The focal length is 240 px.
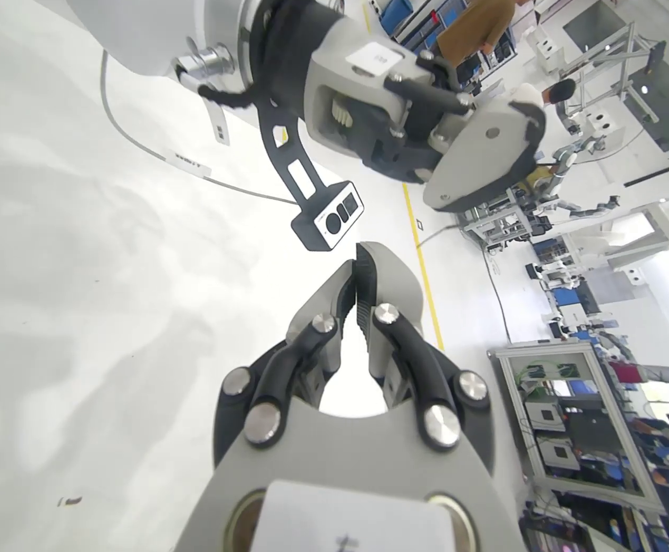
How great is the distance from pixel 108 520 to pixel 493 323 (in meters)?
3.851

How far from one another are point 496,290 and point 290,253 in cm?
427.7

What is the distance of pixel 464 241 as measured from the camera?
3.415 meters

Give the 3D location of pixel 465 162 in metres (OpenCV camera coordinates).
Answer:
(0.068, -0.059, 0.111)

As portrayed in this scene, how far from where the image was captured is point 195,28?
12.1 cm

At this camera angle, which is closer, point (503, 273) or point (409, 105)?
point (409, 105)

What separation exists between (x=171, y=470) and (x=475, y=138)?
1.182 ft

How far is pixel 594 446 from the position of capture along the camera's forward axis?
6.791ft

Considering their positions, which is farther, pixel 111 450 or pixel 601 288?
pixel 601 288

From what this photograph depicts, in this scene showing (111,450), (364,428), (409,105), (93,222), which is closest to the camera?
(364,428)

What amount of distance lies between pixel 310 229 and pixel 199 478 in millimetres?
272

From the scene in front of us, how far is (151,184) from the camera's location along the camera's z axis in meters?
0.297

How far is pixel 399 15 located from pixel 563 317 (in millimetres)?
6550

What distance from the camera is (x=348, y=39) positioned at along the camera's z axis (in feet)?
0.376

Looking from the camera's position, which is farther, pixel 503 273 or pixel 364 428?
pixel 503 273

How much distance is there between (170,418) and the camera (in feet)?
0.849

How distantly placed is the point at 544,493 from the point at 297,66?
367.6 centimetres

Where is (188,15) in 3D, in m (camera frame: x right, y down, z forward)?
(-0.075, -0.135, 0.118)

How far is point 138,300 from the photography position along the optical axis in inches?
10.40

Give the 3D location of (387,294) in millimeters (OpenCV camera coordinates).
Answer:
(23, 7, 98)

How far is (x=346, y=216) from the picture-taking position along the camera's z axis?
0.210 metres

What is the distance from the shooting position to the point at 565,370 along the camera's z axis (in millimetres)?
2259

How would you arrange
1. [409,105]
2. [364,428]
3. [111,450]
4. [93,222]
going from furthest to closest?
[93,222], [111,450], [409,105], [364,428]
